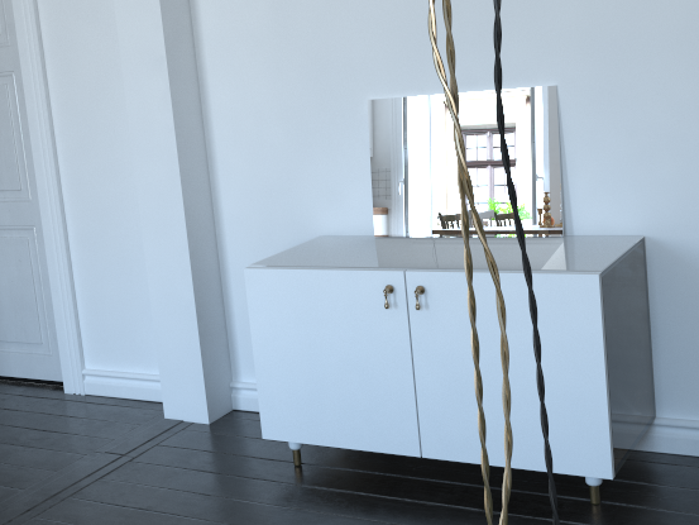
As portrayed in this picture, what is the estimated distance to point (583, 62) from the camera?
370 centimetres

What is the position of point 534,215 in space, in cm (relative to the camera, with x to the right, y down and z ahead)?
(62, -16, 385)

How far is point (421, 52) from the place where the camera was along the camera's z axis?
3.94 meters

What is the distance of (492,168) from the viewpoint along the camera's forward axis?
3.89 meters

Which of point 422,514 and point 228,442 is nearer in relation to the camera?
point 422,514

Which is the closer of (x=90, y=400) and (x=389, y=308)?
(x=389, y=308)

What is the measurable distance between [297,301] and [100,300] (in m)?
1.48

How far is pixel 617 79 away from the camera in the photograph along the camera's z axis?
3666 millimetres

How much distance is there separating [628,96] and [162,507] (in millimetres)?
2028

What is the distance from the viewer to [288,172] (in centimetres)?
430

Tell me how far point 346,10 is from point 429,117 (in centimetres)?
50

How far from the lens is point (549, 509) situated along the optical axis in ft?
11.5

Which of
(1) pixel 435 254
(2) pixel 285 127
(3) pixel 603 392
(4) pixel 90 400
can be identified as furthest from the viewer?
(1) pixel 435 254

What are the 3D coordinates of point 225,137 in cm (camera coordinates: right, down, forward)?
(-49, -50, 439)

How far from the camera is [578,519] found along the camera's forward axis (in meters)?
3.41

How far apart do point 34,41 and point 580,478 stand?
2.85 meters

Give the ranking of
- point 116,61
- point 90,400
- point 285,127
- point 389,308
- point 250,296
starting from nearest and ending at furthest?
point 389,308 → point 250,296 → point 285,127 → point 116,61 → point 90,400

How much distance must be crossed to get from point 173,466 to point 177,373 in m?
0.53

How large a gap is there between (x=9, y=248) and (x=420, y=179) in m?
2.19

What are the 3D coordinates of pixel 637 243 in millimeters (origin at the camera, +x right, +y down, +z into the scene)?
(1420, -101, 5712)

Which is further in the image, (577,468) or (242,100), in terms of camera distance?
(242,100)

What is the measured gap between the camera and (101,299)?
4879mm

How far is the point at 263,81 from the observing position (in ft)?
14.0
